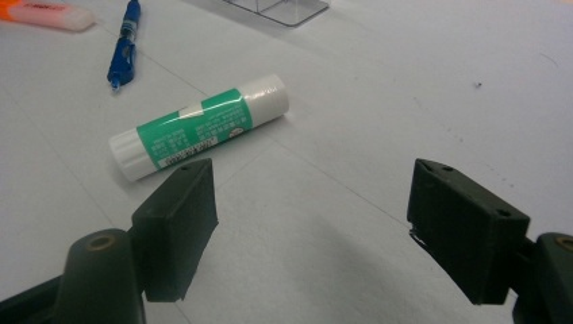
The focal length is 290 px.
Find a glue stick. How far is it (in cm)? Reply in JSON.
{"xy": [158, 145], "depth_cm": 14.7}
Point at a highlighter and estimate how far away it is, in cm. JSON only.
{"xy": [62, 16], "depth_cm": 26.0}
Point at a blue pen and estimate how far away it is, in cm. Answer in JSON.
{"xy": [122, 68], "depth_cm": 21.1}
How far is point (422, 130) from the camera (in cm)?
17.6
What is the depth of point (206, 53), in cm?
23.6
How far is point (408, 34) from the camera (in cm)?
24.5
